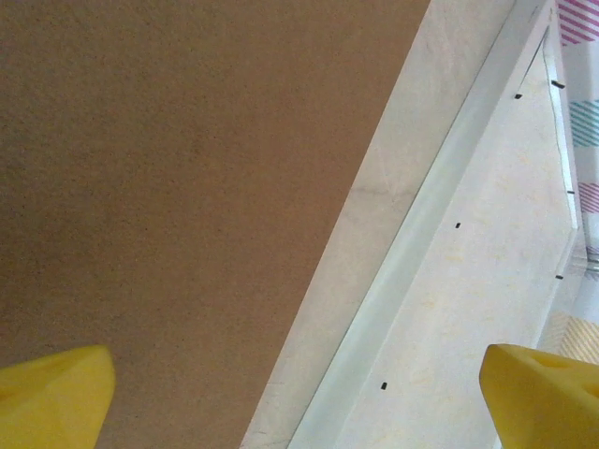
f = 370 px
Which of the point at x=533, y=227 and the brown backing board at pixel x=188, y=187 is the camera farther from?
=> point at x=533, y=227
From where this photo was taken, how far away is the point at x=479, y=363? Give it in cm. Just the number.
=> 38.7
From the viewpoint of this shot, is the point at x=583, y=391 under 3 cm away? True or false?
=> false
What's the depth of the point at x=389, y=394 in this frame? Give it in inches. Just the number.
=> 10.5
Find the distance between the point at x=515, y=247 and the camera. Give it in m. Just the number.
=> 0.401
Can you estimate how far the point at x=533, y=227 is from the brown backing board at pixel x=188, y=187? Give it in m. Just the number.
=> 0.444
